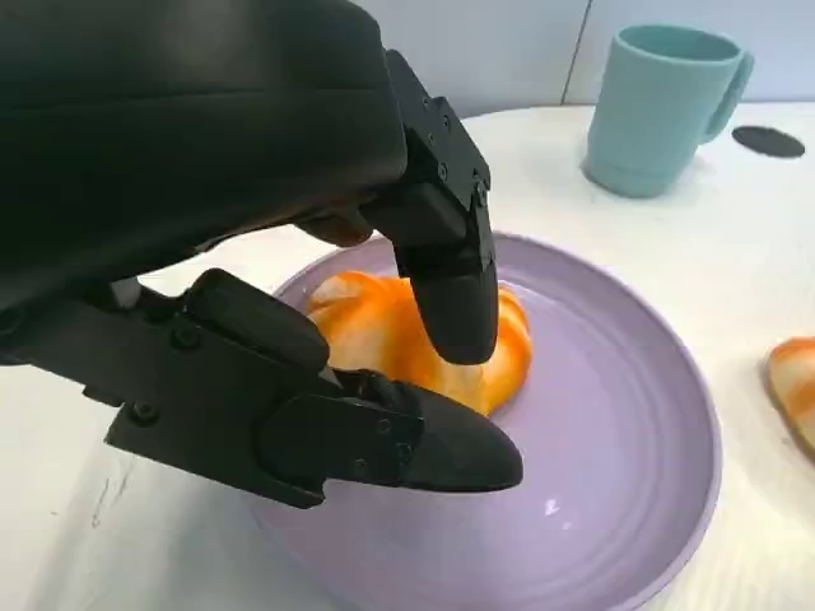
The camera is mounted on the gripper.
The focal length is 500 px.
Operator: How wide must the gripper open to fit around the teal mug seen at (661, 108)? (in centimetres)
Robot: About 9 centimetres.
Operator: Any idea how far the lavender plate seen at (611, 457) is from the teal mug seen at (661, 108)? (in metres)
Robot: About 0.22 metres.
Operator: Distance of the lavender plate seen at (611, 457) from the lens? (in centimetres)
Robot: About 22 centimetres.
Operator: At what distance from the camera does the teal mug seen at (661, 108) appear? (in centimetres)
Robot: About 31 centimetres.
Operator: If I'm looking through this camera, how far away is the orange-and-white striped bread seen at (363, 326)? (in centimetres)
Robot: About 20 centimetres.
